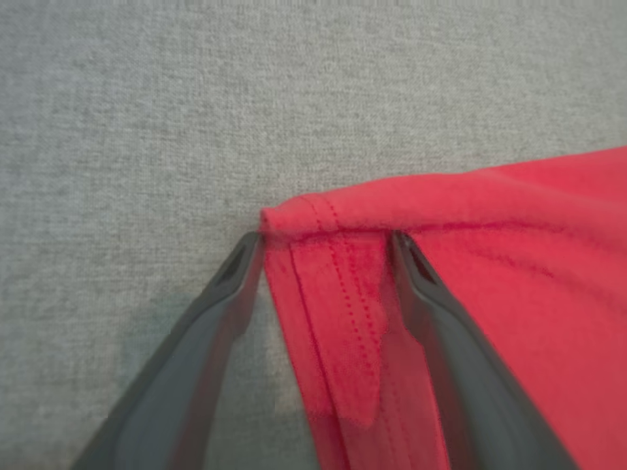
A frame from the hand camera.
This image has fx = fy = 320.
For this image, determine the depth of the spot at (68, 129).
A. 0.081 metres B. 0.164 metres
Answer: A
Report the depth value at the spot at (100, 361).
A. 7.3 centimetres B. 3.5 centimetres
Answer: A
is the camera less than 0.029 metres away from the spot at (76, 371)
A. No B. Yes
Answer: A
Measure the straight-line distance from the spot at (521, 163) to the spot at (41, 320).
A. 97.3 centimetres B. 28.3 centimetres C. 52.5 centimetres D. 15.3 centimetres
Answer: D
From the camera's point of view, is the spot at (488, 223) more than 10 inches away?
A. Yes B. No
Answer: B
